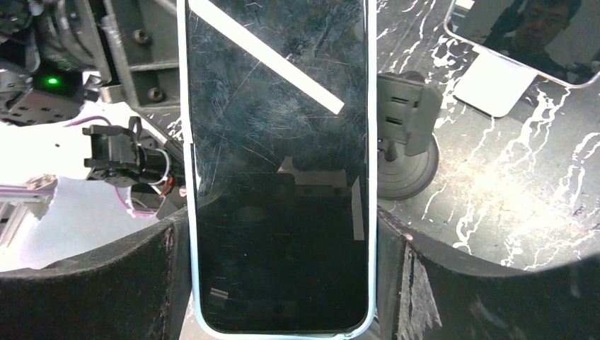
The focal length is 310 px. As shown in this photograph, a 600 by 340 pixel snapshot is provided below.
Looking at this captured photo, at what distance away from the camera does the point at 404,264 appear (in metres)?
0.091

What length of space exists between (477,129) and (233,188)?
35.9 cm

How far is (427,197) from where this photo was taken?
386mm

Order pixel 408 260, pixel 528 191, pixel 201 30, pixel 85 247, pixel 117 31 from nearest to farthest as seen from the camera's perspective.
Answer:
pixel 408 260 → pixel 201 30 → pixel 117 31 → pixel 528 191 → pixel 85 247

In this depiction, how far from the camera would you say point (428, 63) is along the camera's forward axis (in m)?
0.406

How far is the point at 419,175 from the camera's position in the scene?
1.264 ft

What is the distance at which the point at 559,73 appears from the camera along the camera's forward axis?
29.2 cm

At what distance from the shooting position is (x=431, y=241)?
97 mm

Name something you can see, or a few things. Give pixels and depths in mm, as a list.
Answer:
- phone (279, 142): 113 mm

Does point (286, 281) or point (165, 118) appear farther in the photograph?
point (165, 118)

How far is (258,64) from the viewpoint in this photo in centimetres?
11.0

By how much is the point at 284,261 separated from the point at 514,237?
339 mm

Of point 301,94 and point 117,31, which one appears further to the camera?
point 117,31

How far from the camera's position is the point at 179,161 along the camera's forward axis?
557mm

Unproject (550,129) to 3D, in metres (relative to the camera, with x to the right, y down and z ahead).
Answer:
(0.284, -0.049, 0.344)

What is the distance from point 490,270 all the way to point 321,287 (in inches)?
2.53

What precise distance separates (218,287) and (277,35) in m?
0.096

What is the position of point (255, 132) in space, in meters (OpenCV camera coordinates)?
(-0.017, -0.015, 0.113)
